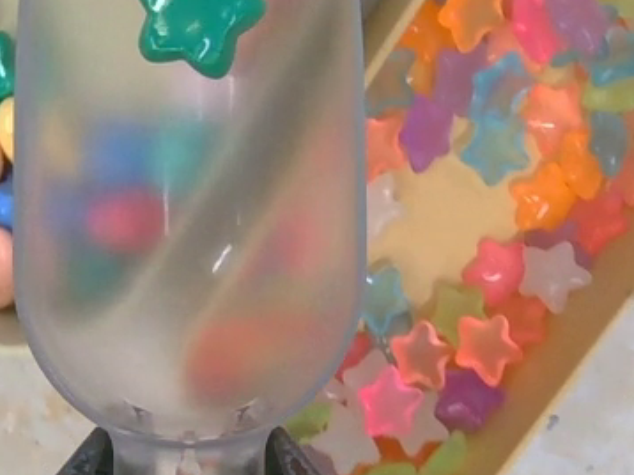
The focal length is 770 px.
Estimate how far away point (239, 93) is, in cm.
12.5
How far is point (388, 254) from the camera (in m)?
0.239
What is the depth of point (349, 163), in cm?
13.5
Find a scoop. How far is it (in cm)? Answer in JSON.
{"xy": [186, 179], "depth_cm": 12.6}
